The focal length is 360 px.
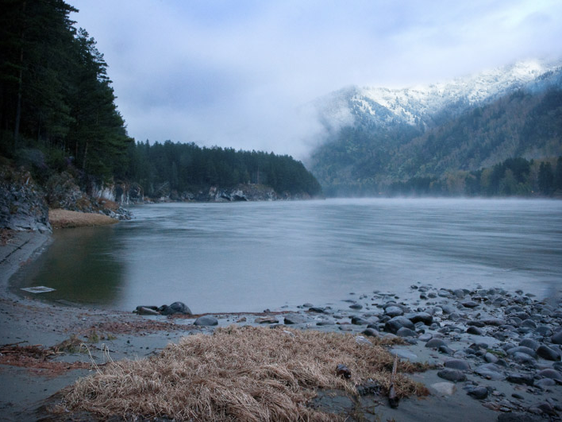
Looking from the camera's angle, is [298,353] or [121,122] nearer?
[298,353]

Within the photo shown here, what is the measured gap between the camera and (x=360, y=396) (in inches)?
181

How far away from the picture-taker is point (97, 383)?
4.29 m

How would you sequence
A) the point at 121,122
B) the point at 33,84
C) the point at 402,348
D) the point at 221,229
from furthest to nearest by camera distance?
the point at 121,122 > the point at 221,229 > the point at 33,84 > the point at 402,348

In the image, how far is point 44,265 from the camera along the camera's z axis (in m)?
15.1

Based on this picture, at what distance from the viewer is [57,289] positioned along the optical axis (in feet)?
38.1

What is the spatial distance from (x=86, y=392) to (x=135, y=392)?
54cm

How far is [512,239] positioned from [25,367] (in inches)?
1234

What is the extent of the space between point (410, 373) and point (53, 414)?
471 centimetres

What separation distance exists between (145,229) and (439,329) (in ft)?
100

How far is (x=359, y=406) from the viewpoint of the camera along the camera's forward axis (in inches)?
171

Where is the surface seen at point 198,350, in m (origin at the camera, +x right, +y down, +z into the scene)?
(-1.29, 2.17, 5.58)

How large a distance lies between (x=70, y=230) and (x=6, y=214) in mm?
8058

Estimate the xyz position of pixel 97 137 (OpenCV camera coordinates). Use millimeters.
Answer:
(-22349, -8869, 43353)

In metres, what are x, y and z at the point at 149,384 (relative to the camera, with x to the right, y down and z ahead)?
(-1.60, 2.11, 4.34)

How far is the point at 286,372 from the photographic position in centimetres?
473

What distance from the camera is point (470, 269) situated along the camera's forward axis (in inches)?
673

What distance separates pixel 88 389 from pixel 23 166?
28.2 metres

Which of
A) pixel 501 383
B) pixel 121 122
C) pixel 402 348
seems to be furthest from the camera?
pixel 121 122

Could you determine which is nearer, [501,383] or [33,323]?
[501,383]

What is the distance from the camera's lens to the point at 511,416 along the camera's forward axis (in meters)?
4.28

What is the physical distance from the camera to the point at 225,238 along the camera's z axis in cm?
2864

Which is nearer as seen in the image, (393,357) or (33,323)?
(393,357)
